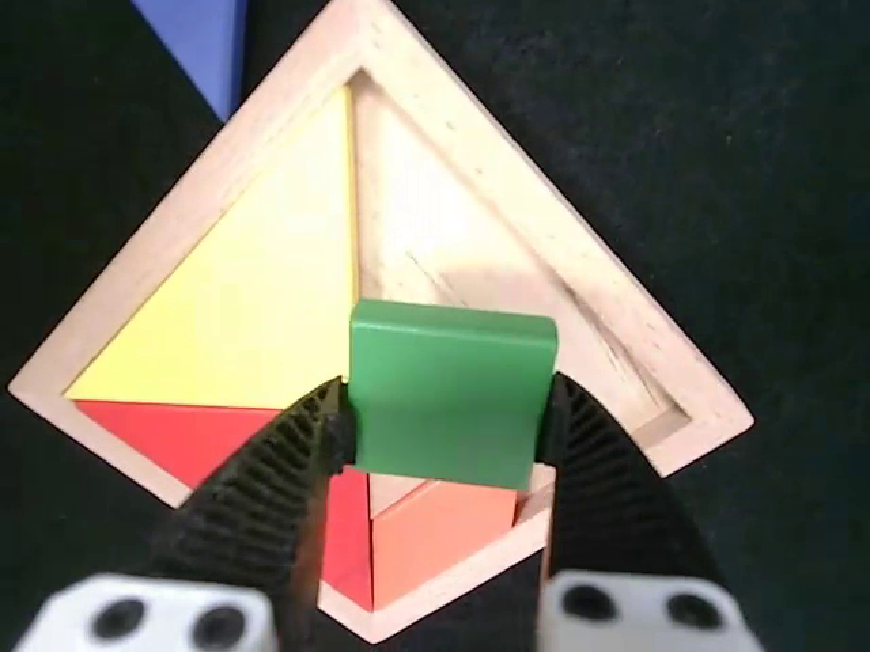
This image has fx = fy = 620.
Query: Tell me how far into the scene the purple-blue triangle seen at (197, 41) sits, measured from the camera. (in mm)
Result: 114 millimetres
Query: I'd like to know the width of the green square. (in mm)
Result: 37 millimetres
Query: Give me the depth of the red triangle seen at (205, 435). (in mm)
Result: 153 millimetres
